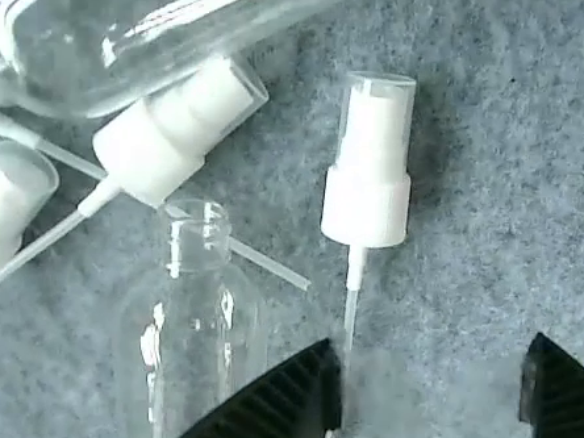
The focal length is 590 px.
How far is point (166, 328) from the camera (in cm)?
19.0
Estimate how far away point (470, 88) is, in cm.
15.6
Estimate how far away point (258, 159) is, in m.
0.17
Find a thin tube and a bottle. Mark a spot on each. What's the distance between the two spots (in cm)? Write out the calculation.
Thin tube: at (65, 226), depth ≈ 17.3 cm
Bottle: at (191, 334), depth ≈ 19.0 cm
Offset in the image plane ≈ 4.6 cm
Depth offset = 19.0 − 17.3 = 1.7 cm
Distance = √(offset in the image plane² + depth offset²) = √(4.6² + 1.7²) = 4.9 cm
